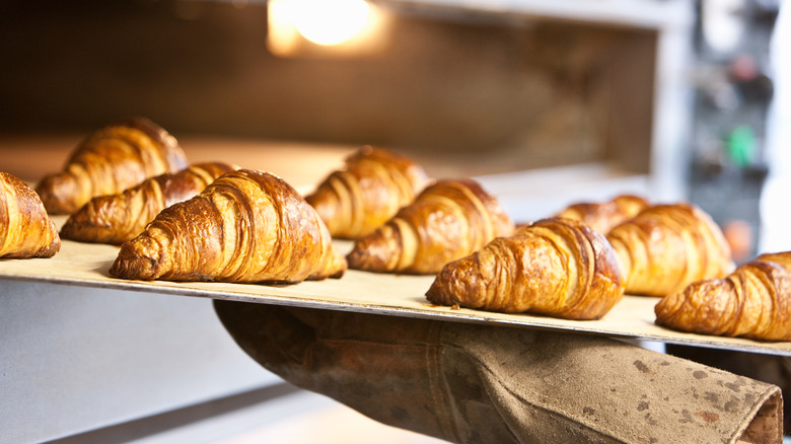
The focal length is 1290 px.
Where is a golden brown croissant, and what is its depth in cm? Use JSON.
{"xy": [233, 236], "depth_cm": 76.0}
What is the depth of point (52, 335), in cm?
89.9
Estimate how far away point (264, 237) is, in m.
0.765
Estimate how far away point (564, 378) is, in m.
0.757
